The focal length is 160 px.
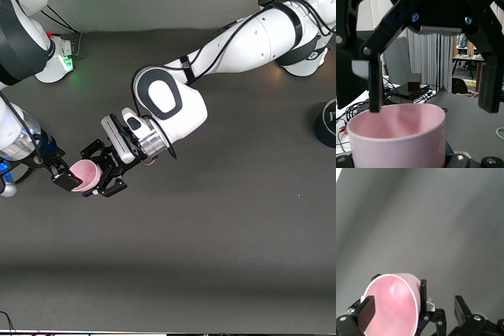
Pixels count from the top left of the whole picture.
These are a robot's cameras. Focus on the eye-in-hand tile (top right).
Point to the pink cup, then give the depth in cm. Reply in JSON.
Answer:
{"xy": [398, 148], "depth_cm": 8.2}

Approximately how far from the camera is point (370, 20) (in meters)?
2.129

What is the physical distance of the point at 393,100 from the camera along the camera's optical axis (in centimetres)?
101.7

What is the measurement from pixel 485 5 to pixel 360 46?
0.307 feet

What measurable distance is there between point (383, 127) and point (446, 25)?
0.320 feet

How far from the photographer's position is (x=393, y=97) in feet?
3.452

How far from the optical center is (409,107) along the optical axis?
5.76 inches

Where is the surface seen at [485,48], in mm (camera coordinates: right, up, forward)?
(52, 28, 130)

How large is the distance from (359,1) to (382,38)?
0.041 meters

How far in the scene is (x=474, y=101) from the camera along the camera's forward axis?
107.1 centimetres

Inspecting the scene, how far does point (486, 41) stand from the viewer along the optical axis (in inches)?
4.86

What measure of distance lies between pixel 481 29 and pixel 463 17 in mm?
16

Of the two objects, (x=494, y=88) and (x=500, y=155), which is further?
(x=500, y=155)

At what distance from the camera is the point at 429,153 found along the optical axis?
0.298 feet

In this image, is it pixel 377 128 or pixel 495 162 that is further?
pixel 377 128

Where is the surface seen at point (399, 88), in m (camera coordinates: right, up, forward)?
(-0.149, -0.034, 1.197)

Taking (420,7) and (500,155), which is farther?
(500,155)

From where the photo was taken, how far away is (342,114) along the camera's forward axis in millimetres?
913
